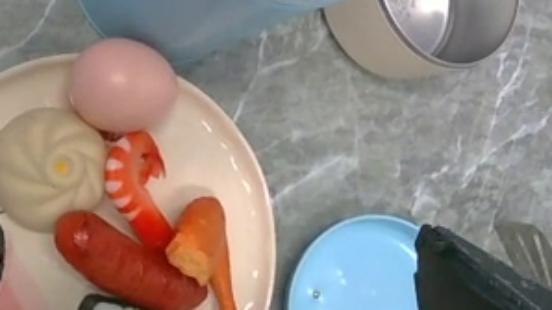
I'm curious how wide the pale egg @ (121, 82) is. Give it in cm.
5.3cm
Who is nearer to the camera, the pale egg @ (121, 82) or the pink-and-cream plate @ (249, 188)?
the pale egg
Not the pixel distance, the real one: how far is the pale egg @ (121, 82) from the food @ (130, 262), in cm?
8.7cm
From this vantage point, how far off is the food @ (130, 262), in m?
0.352m
